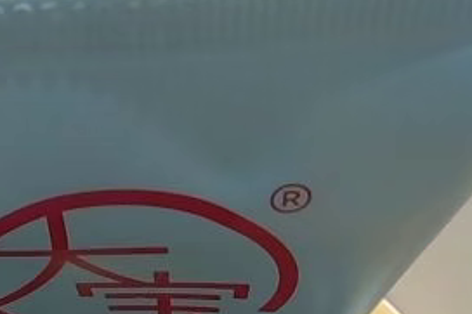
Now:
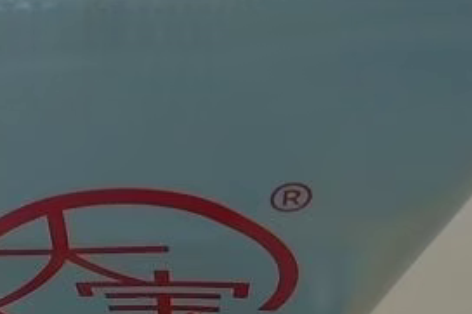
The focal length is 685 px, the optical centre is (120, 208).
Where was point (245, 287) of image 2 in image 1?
on the gripper
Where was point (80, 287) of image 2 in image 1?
on the gripper
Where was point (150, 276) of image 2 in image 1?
on the gripper
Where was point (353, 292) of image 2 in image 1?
on the gripper
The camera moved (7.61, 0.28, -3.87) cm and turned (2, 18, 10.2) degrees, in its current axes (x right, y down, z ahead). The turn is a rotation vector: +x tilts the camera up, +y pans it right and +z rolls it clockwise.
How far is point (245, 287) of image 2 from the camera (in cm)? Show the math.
Match in image 1: it moves with the camera, so can't triangulate
Depth by eye ≈ 7.7 cm
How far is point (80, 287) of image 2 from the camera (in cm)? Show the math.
Match in image 1: it moves with the camera, so can't triangulate
Depth by eye ≈ 7.7 cm
